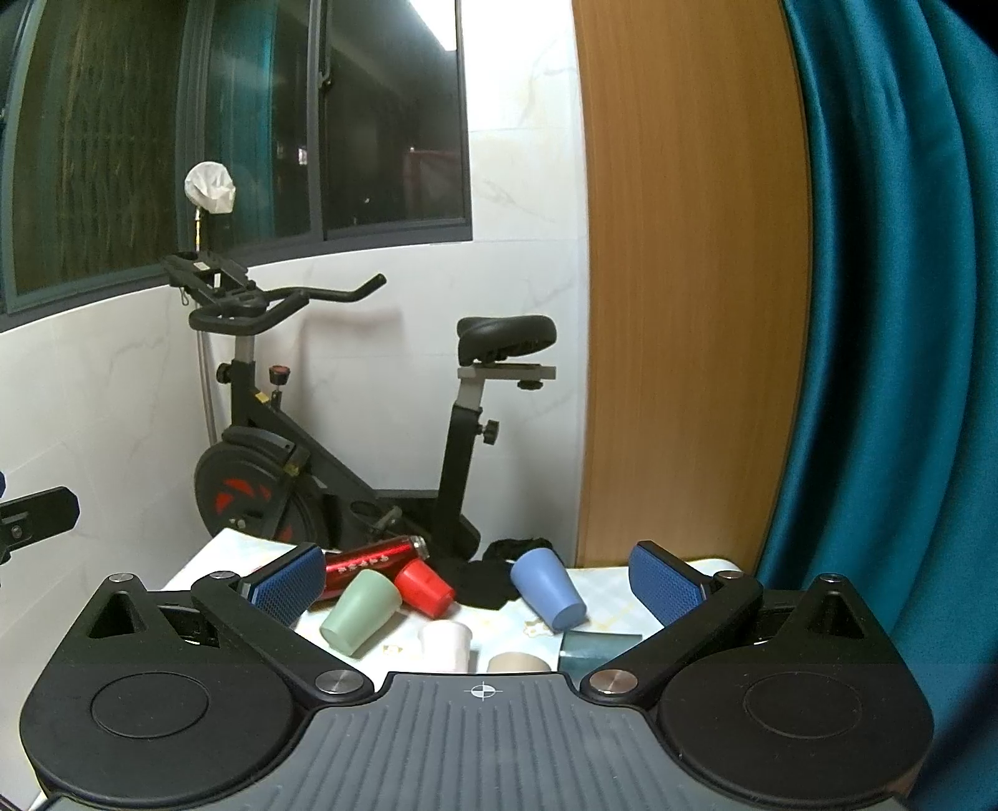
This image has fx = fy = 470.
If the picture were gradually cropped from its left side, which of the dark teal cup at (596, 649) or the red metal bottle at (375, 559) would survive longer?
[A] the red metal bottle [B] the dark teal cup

[B] the dark teal cup

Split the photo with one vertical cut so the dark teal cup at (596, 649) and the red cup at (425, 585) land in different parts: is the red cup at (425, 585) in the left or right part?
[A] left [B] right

[A] left

